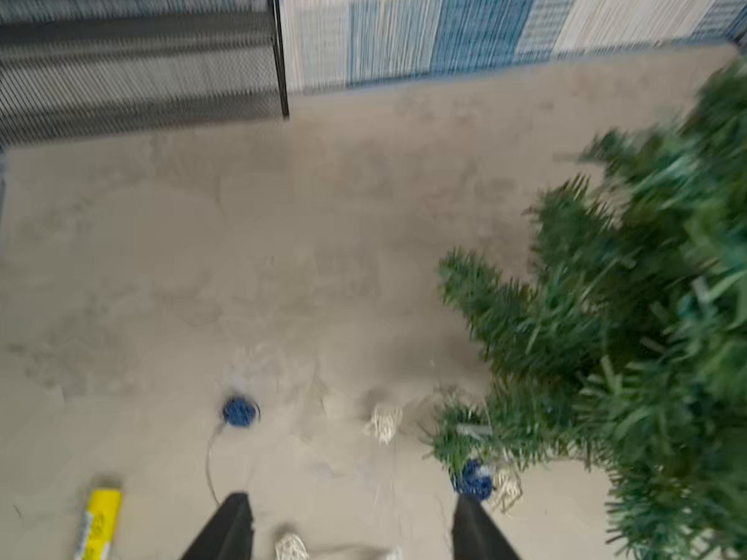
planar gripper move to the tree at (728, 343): Right 5.4 inches; up 0.0 inches
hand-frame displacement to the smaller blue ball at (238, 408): Left 4.4 inches; down 7.9 inches; forward 9.8 inches
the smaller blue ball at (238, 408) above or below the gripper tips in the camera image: Above
